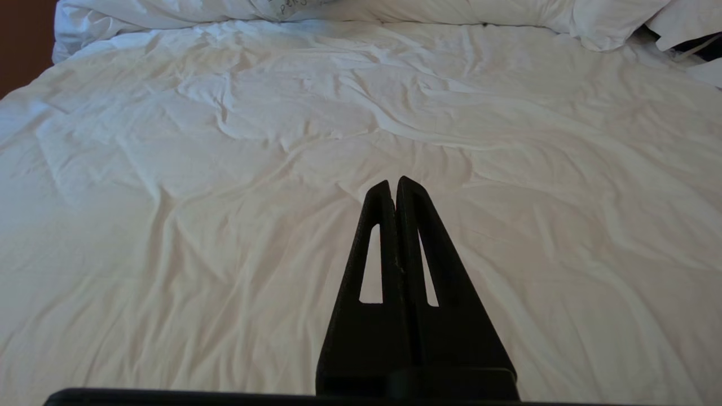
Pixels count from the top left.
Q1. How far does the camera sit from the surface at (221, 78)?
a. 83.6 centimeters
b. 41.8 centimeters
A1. a

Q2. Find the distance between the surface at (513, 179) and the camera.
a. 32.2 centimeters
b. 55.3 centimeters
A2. b

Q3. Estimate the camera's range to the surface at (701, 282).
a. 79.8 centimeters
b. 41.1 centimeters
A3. b

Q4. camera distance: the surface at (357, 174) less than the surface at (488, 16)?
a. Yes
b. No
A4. a

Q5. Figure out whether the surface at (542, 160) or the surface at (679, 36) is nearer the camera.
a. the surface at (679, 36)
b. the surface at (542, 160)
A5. b

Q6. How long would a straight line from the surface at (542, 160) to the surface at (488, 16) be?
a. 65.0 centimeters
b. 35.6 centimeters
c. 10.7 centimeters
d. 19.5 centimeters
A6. a

